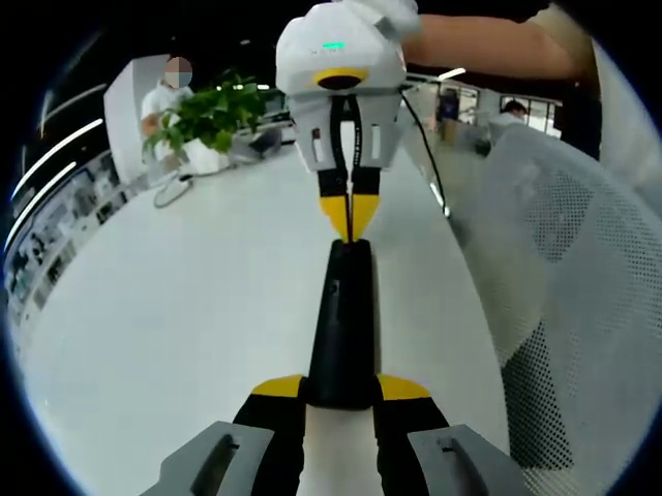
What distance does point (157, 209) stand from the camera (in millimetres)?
401

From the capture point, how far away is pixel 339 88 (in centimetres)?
9.2

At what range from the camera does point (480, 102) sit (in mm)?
2083

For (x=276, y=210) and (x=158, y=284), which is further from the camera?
(x=276, y=210)

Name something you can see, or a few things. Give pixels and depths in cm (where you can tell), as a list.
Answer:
- white table [186, 310]: 16.8 cm
- long black remote control [341, 310]: 14.6 cm
- seated person [166, 93]
- white mesh chair [559, 258]
- potted plant [212, 114]: 37.5 cm

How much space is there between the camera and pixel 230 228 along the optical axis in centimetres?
26.9

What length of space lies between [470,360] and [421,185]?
0.292 m

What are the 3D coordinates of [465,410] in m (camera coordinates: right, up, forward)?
(0.076, -0.089, 0.097)

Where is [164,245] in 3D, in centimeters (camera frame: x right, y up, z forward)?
(-27.9, 3.3, 26.1)

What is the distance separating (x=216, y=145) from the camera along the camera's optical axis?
44.1cm

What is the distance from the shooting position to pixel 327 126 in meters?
0.136

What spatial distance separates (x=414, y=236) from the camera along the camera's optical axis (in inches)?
8.92

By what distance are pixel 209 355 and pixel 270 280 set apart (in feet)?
0.287

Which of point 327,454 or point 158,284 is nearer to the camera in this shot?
point 327,454

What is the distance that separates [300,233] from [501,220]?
0.229 metres

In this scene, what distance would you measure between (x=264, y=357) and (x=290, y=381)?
0.056 meters

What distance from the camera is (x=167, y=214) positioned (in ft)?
1.173

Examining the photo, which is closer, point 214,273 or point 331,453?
point 331,453
